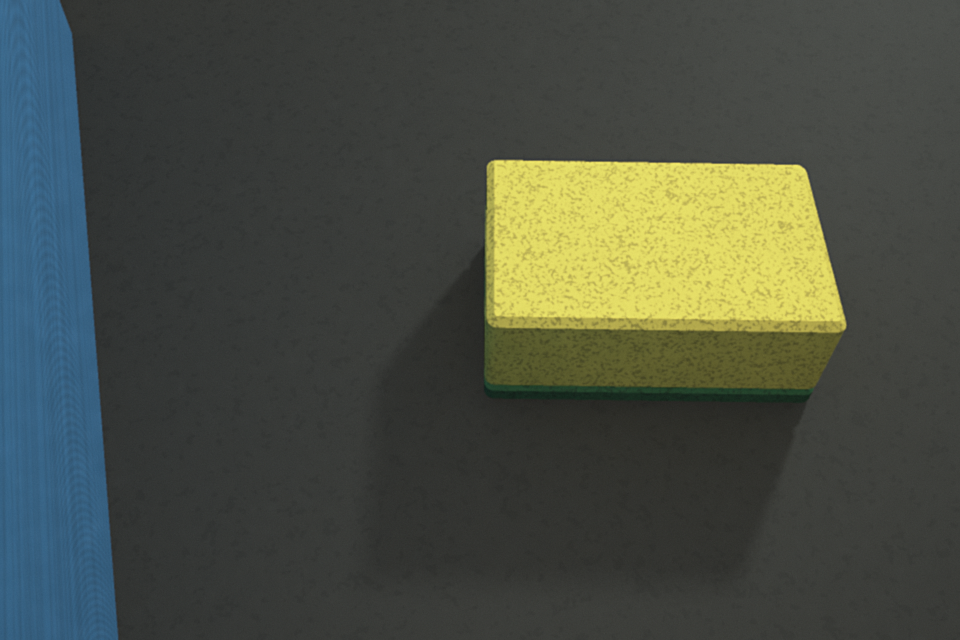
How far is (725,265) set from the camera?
258 mm

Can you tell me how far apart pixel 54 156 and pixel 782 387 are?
21.1 centimetres

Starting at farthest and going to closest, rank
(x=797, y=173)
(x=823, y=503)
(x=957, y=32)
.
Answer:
(x=957, y=32) > (x=797, y=173) > (x=823, y=503)

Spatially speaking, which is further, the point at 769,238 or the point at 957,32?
the point at 957,32

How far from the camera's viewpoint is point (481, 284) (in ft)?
0.979

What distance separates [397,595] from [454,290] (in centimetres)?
9.4

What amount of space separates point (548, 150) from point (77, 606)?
0.200 metres

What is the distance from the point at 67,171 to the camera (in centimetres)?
29.9

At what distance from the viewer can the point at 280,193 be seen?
319 millimetres

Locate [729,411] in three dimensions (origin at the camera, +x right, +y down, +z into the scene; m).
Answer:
(0.068, 0.025, 0.274)

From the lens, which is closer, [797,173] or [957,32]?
[797,173]

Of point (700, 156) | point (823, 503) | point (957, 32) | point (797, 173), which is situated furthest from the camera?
point (957, 32)

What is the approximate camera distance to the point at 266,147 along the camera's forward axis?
0.332m

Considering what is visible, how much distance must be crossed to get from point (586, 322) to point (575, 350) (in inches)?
0.42

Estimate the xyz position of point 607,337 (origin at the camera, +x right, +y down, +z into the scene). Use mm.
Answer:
(32, 4, 250)

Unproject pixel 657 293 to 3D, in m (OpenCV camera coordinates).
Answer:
(0.044, -0.007, 0.252)

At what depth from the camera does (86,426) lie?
25.0 centimetres

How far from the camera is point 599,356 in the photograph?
10.12 inches

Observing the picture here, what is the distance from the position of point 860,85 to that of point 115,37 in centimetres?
26.6

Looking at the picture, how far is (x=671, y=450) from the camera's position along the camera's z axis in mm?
266

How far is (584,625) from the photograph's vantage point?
0.238 meters

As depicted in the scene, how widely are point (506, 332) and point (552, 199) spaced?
4.4 cm

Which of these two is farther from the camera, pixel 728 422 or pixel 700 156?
pixel 700 156
